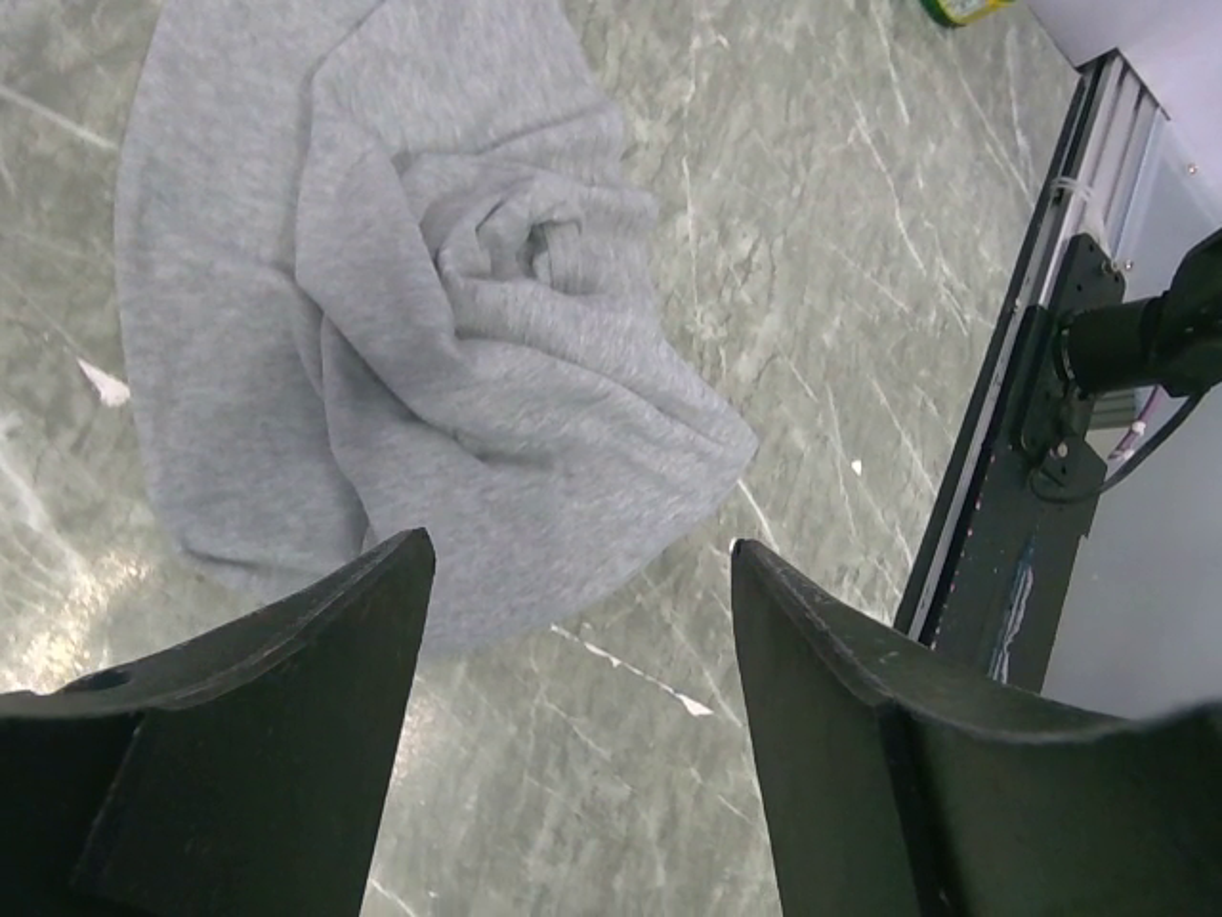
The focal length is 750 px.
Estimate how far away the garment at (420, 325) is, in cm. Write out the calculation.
Real span ≈ 20.4 cm
Edge pixels: (123, 325), (659, 325)
Span in the image = 659 - 123 = 536 px
Depth = focal length * real span / span in the image = 750 * 20.4 / 536 = 28.5 cm
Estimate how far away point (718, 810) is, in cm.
39.5
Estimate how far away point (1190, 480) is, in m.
0.652
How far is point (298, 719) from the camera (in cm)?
8.9
